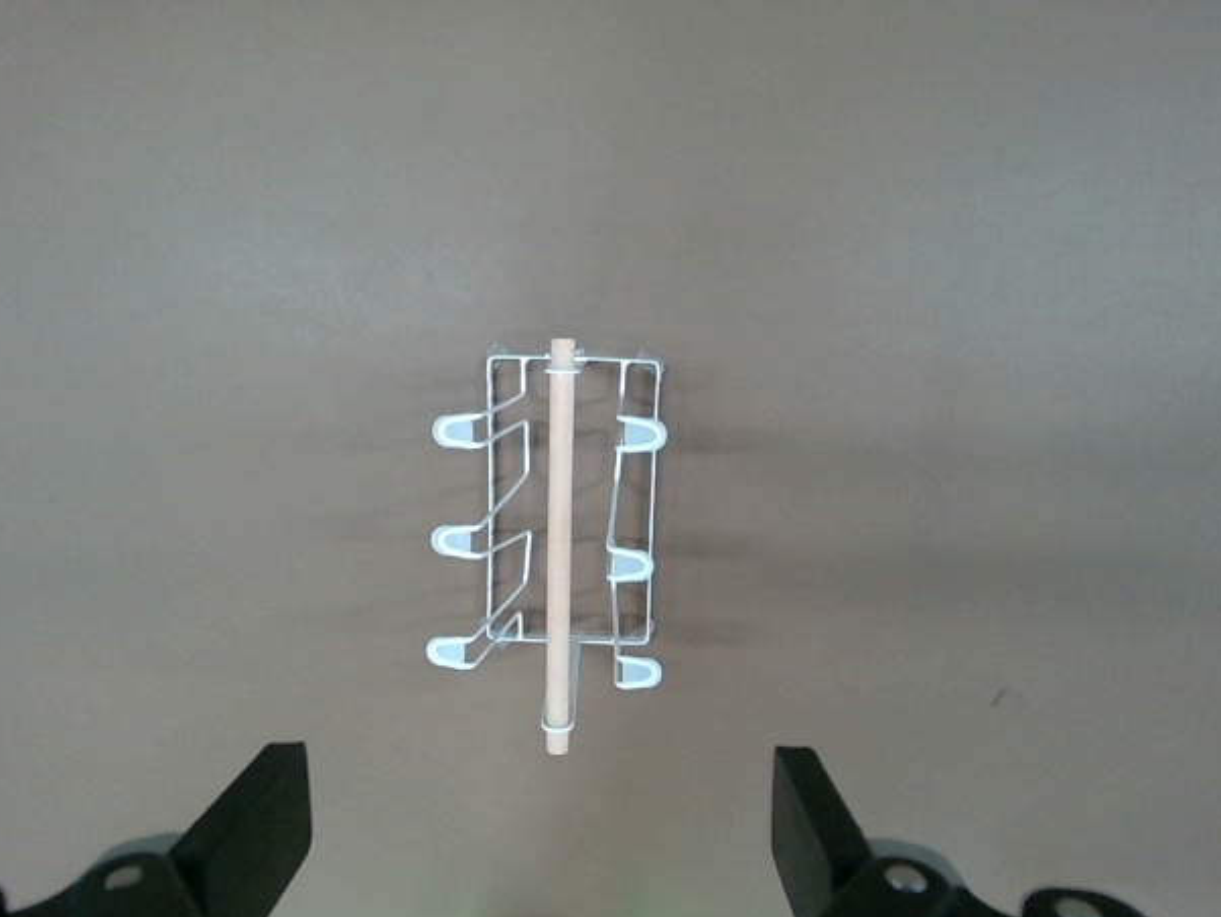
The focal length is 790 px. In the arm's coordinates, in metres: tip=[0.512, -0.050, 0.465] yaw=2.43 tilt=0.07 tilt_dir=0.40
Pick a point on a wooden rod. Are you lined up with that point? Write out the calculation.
Wooden rod: pixel (564, 345)
Spot straight below the gripper: (595, 486)
Error right in the image ≈ -0.010 m
Error up in the image ≈ 0.104 m
Image right, in the arm's axes = (cos(yaw), sin(yaw)) = (cos(2.43), sin(2.43)) = (-0.757, 0.653)
Image up, in the arm's axes = (-sin(yaw), cos(yaw)) = (-0.653, -0.757)
Move = error right * image right + error up * image up = -0.010 * (-0.757, 0.653) + 0.104 * (-0.653, -0.757) = (-0.060, -0.085) m
New position = tip + move = (0.512, -0.050) + (-0.060, -0.085) = (0.452, -0.135) m
Distance to move = sqrt((-0.060)^2 + (-0.085)^2) = 0.104 m
Lined up (within 0.02 m)? 0.104 >= 0.02, so no
